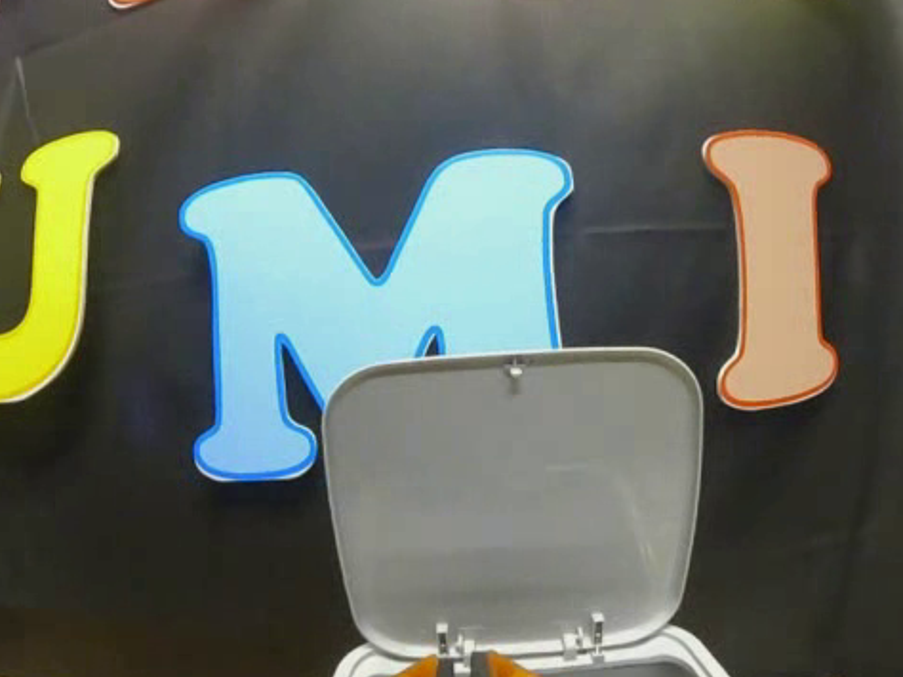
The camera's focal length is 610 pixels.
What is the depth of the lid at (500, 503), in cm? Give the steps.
Real size ≈ 19.0 cm
Opposite edges: (332, 510), (696, 495)
Apparent size = √((696 - 332)² + (510 - 495)²) = 364 px
Depth = focal length × real size / apparent size = 610 × 19.0 / 364 = 31.8 cm
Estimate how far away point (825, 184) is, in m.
0.498
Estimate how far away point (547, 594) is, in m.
0.318
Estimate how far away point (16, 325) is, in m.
0.470
